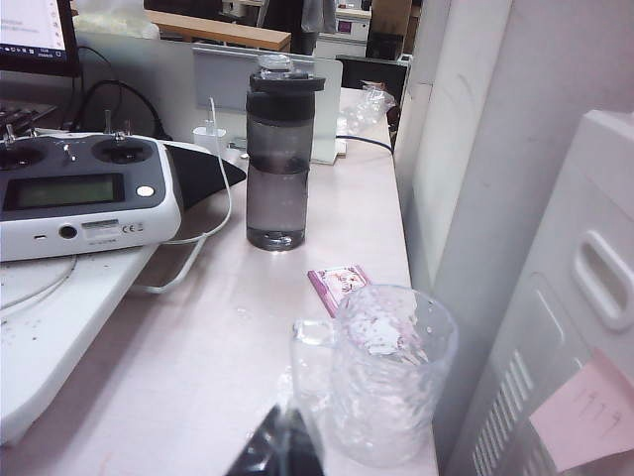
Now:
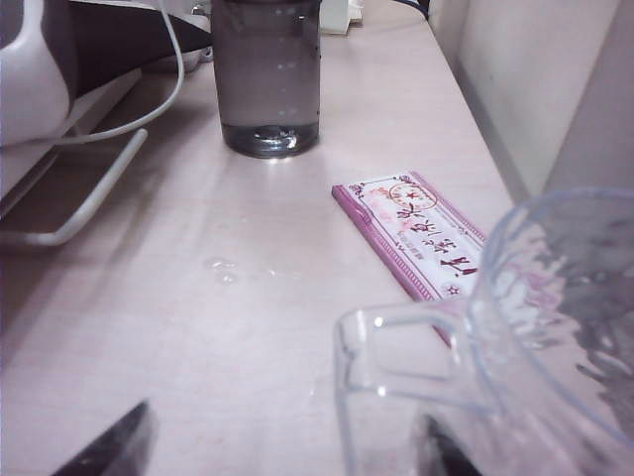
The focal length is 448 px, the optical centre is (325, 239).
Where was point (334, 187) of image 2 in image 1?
[309, 272]
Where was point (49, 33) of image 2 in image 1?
[176, 193]
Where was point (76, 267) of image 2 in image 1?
[167, 305]
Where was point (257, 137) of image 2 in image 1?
[266, 237]
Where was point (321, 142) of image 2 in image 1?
[305, 242]
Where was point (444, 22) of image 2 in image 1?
[403, 158]
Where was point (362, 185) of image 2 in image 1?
[325, 271]
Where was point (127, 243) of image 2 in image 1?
[192, 295]
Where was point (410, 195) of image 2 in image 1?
[352, 279]
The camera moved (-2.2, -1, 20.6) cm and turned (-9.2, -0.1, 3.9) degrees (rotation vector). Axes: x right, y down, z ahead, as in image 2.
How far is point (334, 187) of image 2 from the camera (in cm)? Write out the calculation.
Same point in image 1: (309, 272)
Lens distortion: small
Corrected for the turn = (309, 272) rotated by (9.2, 0.1, -3.9) degrees = (310, 201)
Parallax in x = 310 − 334 = -24 px
Pixels from centre = 310 − 325 = -15 px
Depth = (focal length × move right − pixels from centre × move ahead) ÷ parallax = (448 × (-2.2) − (-15) × 20.6) ÷ (-24) = (-985.6 − (-309)) ÷ (-24) = -676.6 ÷ (-24) = 28.2 cm
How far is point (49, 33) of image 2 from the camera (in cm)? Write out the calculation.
Same point in image 1: (176, 193)
Lens distortion: small
Corrected for the turn = (176, 193) rotated by (9.2, 0.1, -3.9) degrees = (167, 129)
Parallax in x = 167 − 49 = 118 px
Pixels from centre = 167 − 325 = -158 px
Depth = (focal length × move right − pixels from centre × move ahead) ÷ parallax = (448 × (-2.2) − (-158) × 20.6) ÷ 118 = (-985.6 − (-3254.8)) ÷ 118 = 2269.2 ÷ 118 = 19.2 cm
